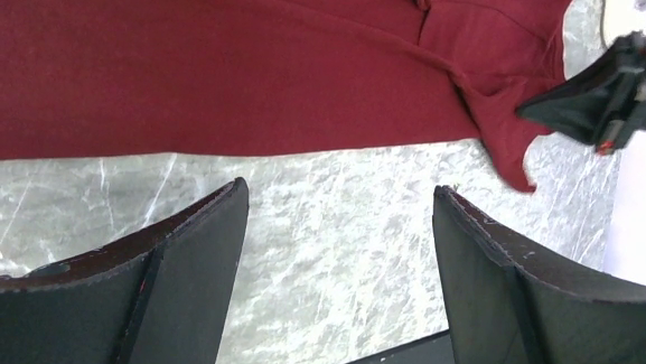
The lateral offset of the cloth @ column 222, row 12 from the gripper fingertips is 0.08 metres left.
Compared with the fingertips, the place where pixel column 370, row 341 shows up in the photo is lower.
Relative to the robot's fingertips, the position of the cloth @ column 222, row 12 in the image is higher.
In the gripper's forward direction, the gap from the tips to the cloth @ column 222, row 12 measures 0.16 metres.
